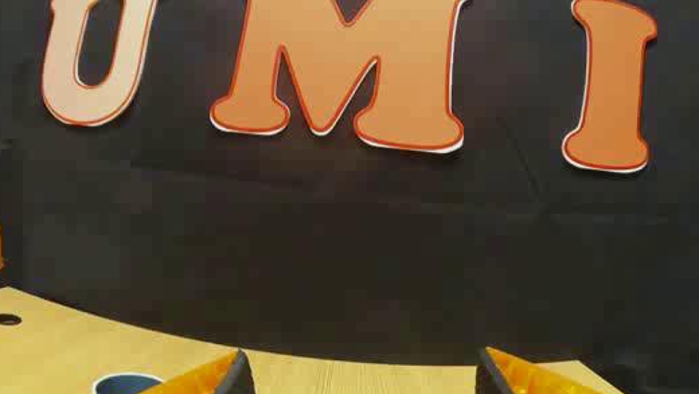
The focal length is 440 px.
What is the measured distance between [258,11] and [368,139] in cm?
27.3

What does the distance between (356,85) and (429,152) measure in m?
0.14

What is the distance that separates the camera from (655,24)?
1.579 ft

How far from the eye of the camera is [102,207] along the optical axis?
619 mm

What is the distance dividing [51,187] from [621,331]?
0.98 m

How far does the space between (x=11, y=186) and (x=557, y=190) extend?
937 millimetres

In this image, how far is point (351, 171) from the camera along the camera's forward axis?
0.57m

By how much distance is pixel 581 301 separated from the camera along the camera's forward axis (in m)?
0.55

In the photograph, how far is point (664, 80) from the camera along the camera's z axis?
0.49m

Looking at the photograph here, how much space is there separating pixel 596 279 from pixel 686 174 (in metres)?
0.23

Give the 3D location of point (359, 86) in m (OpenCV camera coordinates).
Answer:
(0.013, -0.167, 0.558)

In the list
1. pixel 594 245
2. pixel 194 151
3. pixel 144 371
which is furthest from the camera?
pixel 194 151

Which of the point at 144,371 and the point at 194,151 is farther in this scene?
the point at 194,151

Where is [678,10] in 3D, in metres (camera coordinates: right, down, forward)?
(0.523, -0.327, 0.470)

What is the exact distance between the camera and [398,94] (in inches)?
21.67

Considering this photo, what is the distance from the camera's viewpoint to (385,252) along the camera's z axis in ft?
1.88

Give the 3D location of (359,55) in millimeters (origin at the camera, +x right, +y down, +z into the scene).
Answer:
(13, -216, 554)

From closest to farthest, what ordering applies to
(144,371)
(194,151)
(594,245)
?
1. (144,371)
2. (594,245)
3. (194,151)

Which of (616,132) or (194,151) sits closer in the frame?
(616,132)

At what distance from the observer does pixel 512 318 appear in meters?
0.56

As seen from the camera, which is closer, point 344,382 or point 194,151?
point 344,382

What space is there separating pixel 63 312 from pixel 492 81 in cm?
79.8

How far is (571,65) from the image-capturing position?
1.681ft
